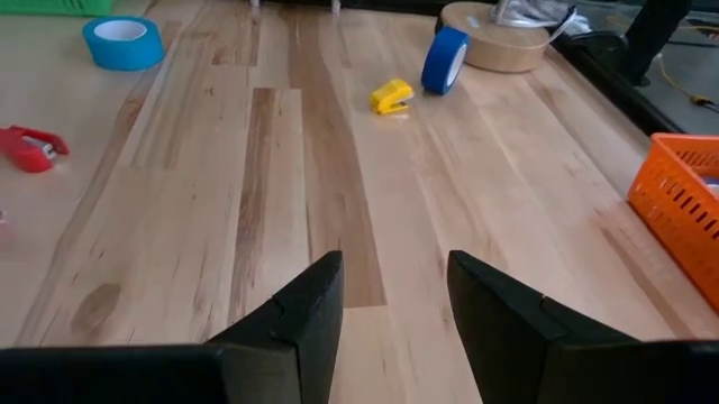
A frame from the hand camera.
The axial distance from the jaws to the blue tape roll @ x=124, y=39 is 28.9 cm.
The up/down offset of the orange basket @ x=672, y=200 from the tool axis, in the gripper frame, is 3.7 cm down.
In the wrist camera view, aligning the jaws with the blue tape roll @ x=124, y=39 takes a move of 24.9 cm left and 8.1 cm up.
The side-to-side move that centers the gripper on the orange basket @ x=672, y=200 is 21.4 cm right.
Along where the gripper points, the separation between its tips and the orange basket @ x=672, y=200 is 15.5 cm.
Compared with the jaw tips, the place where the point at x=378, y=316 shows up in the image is lower.
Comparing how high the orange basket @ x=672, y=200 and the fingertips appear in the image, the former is higher.
